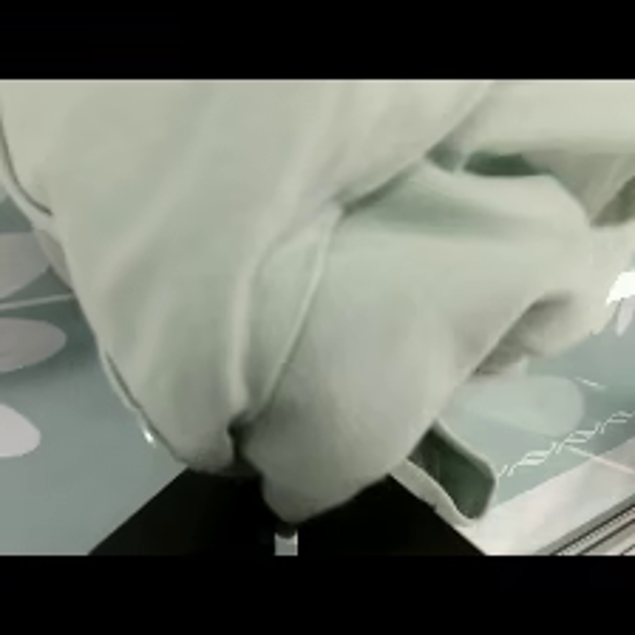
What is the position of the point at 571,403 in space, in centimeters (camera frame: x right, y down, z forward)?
(13.1, 3.6, 32.3)

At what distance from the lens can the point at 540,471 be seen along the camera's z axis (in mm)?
331

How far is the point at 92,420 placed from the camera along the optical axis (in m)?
0.173

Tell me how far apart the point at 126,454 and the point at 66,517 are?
22mm

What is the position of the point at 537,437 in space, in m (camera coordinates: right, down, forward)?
(0.112, 0.051, 0.316)

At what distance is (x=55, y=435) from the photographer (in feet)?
0.554

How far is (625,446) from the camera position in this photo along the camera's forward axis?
15.02 inches

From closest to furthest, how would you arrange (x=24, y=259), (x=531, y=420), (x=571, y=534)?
1. (x=24, y=259)
2. (x=531, y=420)
3. (x=571, y=534)

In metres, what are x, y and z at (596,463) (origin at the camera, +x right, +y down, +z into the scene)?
(0.163, 0.073, 0.368)

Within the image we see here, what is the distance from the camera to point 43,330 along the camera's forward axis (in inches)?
6.19

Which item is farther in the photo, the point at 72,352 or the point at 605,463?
the point at 605,463

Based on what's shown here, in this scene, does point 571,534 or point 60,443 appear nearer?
point 60,443

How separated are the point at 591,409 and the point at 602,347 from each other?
3.8 centimetres

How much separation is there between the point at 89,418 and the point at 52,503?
25 millimetres

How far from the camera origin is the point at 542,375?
29.6cm

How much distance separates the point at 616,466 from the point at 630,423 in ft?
0.090

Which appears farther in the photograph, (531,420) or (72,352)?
(531,420)

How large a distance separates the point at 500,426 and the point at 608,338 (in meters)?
0.074

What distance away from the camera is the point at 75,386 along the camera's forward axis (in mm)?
167

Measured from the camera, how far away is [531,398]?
0.981 feet

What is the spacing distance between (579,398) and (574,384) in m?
0.013

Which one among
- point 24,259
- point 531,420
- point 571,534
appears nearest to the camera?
point 24,259

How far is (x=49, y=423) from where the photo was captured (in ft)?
0.548
